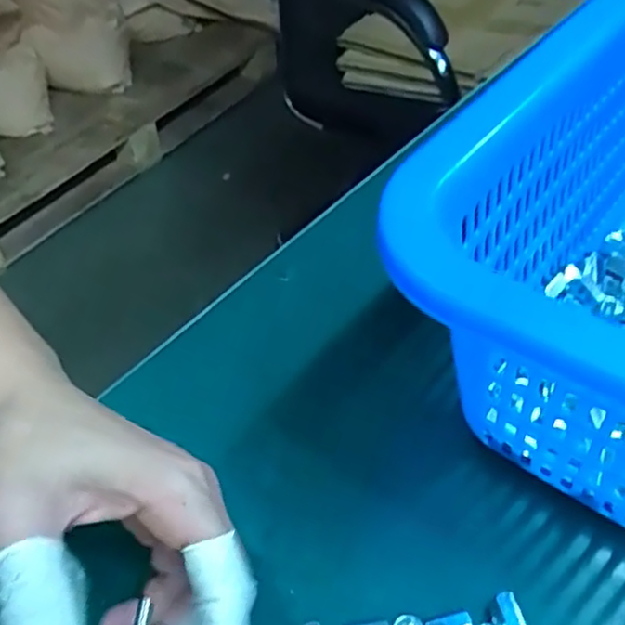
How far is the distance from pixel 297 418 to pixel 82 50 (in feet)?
5.522

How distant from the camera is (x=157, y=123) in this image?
177.3 centimetres

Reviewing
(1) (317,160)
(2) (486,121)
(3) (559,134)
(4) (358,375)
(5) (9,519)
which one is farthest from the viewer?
(1) (317,160)

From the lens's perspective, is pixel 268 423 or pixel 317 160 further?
pixel 317 160

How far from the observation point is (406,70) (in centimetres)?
114.6

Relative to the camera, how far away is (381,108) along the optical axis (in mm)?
1163

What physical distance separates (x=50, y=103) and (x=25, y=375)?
5.768 feet

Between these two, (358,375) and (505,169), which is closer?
(505,169)

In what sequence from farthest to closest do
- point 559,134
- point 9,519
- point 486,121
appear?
point 559,134, point 486,121, point 9,519

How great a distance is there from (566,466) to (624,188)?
21.7 centimetres

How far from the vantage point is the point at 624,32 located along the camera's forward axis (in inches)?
13.25

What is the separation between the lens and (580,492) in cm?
27.7

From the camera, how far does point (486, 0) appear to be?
127.0 centimetres

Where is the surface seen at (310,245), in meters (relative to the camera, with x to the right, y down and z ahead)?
(-0.001, -0.039, 0.417)

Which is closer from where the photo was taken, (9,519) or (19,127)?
(9,519)

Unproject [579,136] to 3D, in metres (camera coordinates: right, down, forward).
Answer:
(0.131, -0.084, 0.335)

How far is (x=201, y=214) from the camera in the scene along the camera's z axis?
1.755 metres

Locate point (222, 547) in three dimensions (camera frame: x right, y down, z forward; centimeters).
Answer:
(-3.1, 8.1, 22.5)

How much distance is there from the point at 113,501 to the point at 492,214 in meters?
0.188

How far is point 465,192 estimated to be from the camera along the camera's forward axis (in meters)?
0.261

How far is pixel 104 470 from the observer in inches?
8.76

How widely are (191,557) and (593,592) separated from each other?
0.574 ft

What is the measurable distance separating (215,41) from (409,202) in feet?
6.292
